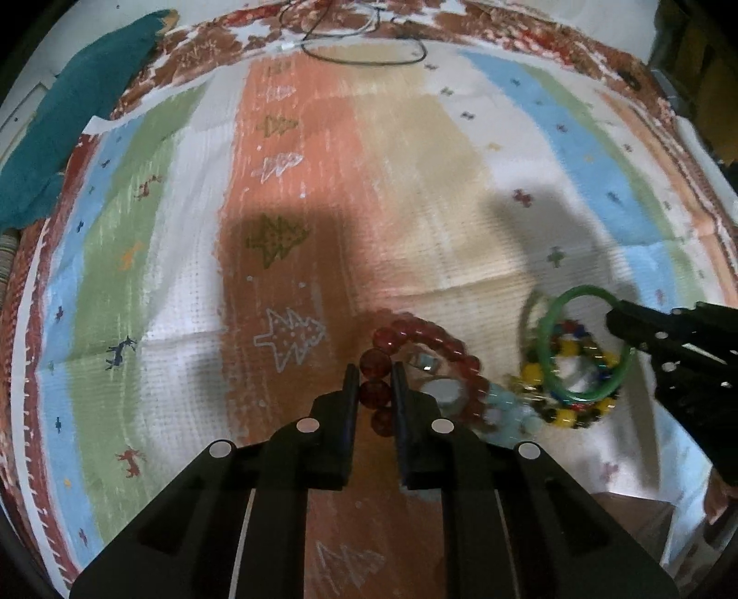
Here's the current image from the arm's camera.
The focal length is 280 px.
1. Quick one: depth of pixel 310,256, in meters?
0.172 m
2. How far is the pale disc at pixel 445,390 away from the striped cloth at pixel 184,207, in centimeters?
23.1 cm
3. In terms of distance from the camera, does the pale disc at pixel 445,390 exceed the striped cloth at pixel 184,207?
no
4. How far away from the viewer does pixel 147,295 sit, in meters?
0.157 m
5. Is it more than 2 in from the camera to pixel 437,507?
yes
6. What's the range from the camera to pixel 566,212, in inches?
7.6 in
